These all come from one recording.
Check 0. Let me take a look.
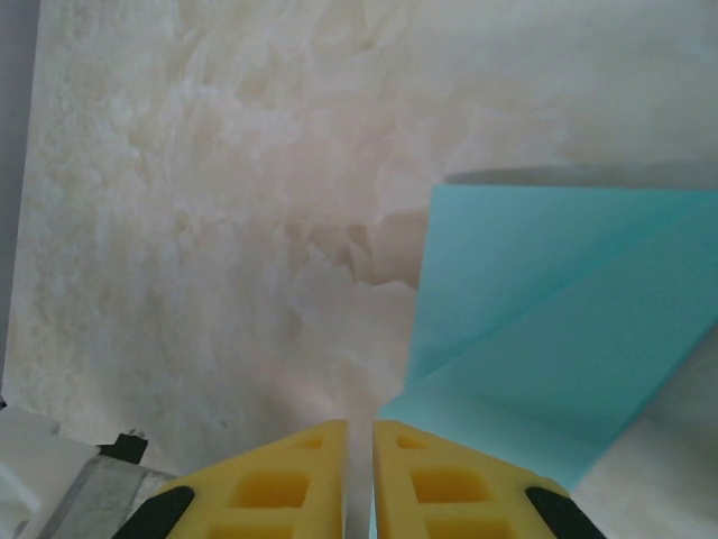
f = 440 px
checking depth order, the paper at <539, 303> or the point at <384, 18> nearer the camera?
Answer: I'd say the paper at <539, 303>.
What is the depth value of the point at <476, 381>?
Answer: Maybe 12 cm.
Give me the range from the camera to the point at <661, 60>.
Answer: 10 cm, roughly.
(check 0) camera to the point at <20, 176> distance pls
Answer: 50 cm.
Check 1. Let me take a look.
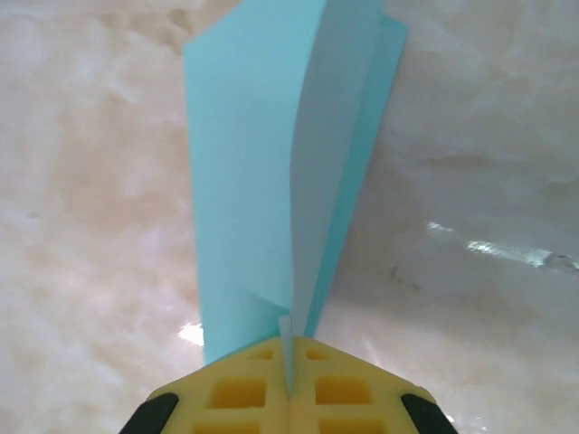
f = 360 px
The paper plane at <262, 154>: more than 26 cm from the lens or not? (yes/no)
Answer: No.
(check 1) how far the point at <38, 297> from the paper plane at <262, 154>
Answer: The distance is about 14 cm.
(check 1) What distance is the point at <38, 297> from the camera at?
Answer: 18 cm, roughly.
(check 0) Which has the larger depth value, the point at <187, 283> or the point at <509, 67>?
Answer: The point at <187, 283>, it's more distant.
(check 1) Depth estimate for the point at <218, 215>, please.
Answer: 15 cm.
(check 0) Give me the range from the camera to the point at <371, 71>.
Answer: Somewhere near 16 cm.
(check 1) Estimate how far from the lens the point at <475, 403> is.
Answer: Depth: 13 cm.
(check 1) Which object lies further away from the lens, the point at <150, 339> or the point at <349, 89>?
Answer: The farther one is the point at <150, 339>.
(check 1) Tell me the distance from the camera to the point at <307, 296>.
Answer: Roughly 14 cm from the viewpoint.
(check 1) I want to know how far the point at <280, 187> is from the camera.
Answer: The camera is 15 cm from the point at <280, 187>.
